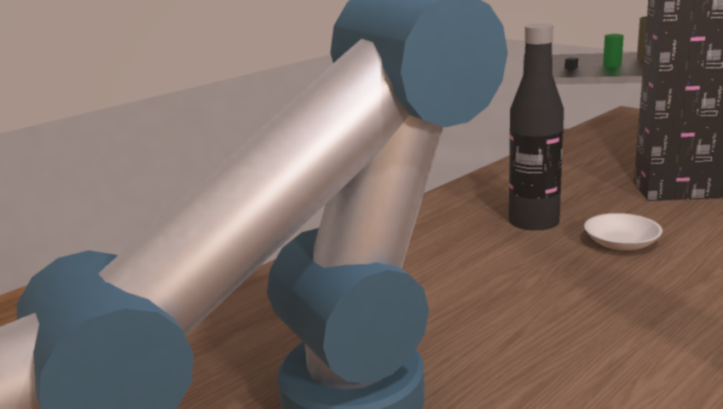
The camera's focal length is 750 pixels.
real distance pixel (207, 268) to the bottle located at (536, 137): 48.9 cm
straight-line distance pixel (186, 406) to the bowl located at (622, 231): 51.8 cm
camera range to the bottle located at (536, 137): 83.6 cm
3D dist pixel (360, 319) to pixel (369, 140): 12.4 cm
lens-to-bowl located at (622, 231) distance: 85.2 cm
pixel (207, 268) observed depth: 45.7 cm
